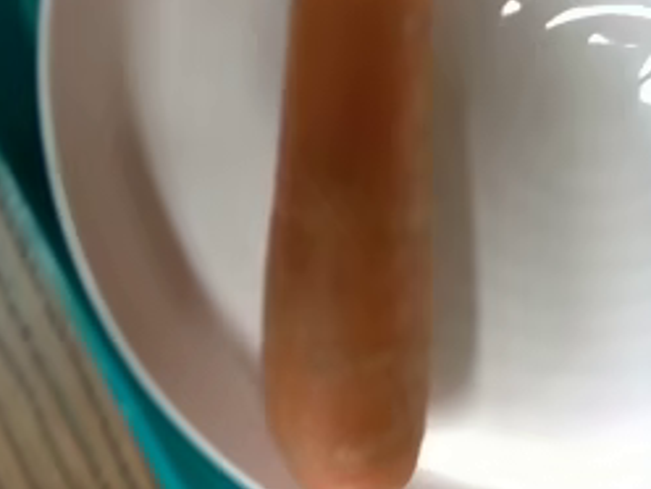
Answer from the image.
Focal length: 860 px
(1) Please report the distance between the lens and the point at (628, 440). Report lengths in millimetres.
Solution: around 175 millimetres
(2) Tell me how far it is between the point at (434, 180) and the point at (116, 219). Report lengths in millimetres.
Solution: around 58 millimetres
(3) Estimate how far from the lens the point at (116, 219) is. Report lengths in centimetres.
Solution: around 15.2 centimetres
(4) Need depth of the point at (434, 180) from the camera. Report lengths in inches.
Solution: around 6.3 inches
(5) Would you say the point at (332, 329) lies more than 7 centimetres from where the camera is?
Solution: yes
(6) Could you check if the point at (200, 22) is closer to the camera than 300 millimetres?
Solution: yes
